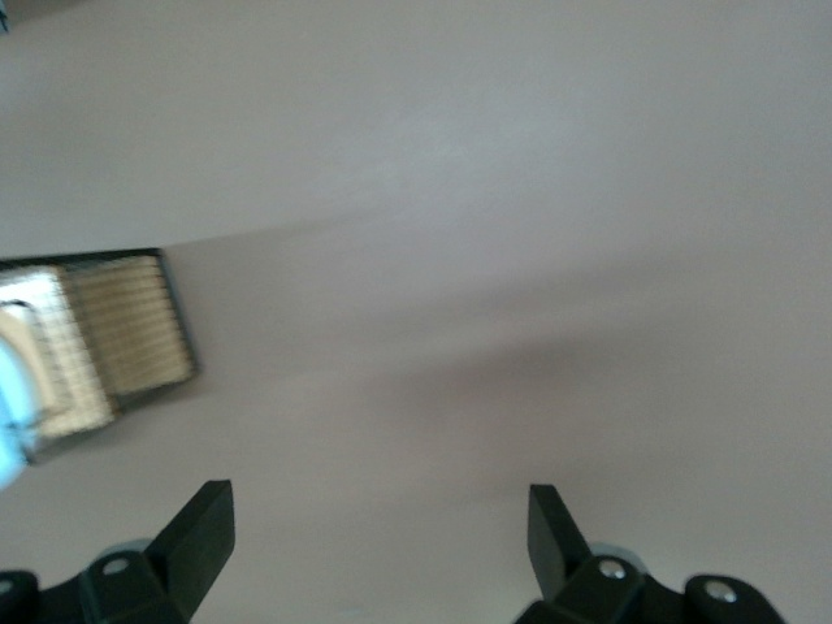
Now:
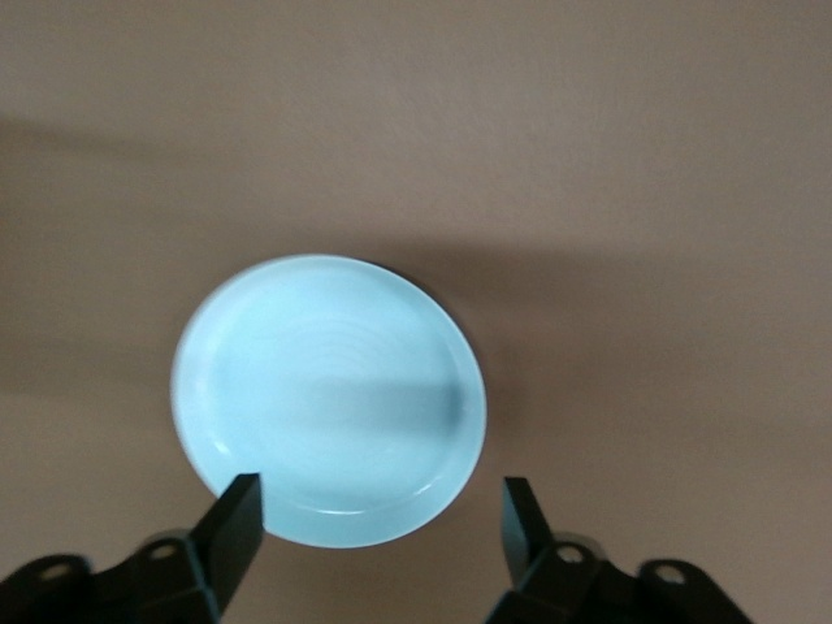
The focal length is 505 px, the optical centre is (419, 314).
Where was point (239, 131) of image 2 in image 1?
[393, 194]
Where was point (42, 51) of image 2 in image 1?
[289, 190]
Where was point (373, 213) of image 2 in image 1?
[471, 210]
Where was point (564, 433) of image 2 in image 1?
[610, 292]
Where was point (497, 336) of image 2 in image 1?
[555, 251]
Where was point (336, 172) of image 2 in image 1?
[446, 196]
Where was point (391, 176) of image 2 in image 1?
[475, 189]
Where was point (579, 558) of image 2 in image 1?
on the gripper
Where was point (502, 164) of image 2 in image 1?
[528, 163]
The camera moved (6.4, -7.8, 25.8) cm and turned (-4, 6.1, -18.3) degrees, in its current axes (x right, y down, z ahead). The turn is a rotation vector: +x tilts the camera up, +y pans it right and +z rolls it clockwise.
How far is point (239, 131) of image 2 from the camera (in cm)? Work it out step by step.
Same point in image 1: (393, 194)
Lens distortion: small
Without the rotation = (393, 194) rotated by (4, -6.1, 18.3) degrees = (384, 145)
Parallax in x = 384 - 239 = 145 px
Pixels from centre = 384 - 419 = -35 px
Depth = (focal length * move right - pixels from centre * move ahead) / parallax = (505 * 6.4 - (-35) * 25.8) / 145 = (3232 - (-903)) / 145 = 4135 / 145 = 28.5 cm
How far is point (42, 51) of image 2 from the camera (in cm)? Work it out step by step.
Same point in image 1: (289, 190)
Lens distortion: small
Without the rotation = (289, 190) rotated by (4, -6.1, 18.3) degrees = (282, 103)
Parallax in x = 282 - 42 = 240 px
Pixels from centre = 282 - 419 = -137 px
Depth = (focal length * move right - pixels from centre * move ahead) / parallax = (505 * 6.4 - (-137) * 25.8) / 240 = (3232 - (-3534.6)) / 240 = 6766.6 / 240 = 28.2 cm
